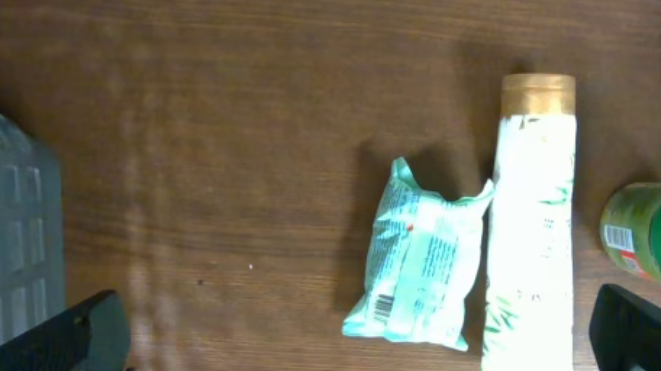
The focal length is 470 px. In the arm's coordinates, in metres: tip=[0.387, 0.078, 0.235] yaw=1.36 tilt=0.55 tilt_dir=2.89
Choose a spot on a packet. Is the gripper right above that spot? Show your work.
Packet: at (423, 254)
Where the gripper would land: (351, 227)
Gap right in the image ≈ 0.047 m
Gap up in the image ≈ -0.015 m
Image right, in the arm's axes = (cos(yaw), sin(yaw)) = (cos(1.36), sin(1.36)) = (0.209, 0.978)
Image up, in the arm's axes = (-sin(yaw), cos(yaw)) = (-0.978, 0.209)
Move = gap right * image right + gap up * image up = 0.047 * (0.209, 0.978) + (-0.015) * (-0.978, 0.209) = (0.024, 0.043) m
Target = tip + move = (0.387, 0.078) + (0.024, 0.043) = (0.411, 0.121) m
Length of the move = sqrt(0.024^2 + 0.043^2) = 0.049 m
Lined up (within 0.02 m)? 0.049 >= 0.02, so no
